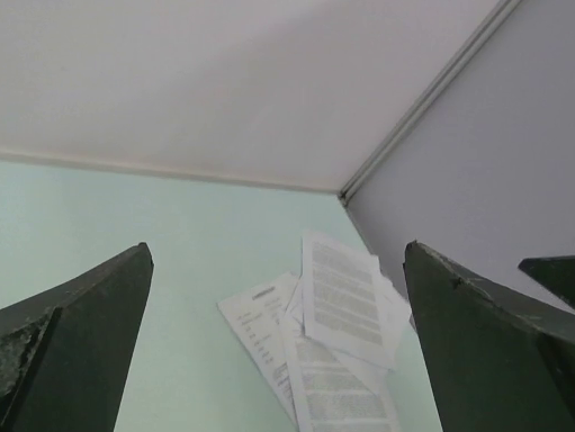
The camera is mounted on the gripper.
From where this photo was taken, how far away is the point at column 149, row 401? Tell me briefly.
Close to 57.8 cm.
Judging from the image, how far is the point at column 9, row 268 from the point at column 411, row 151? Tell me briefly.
Around 87.5 cm.
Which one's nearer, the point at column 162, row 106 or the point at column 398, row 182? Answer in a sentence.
It's the point at column 162, row 106.
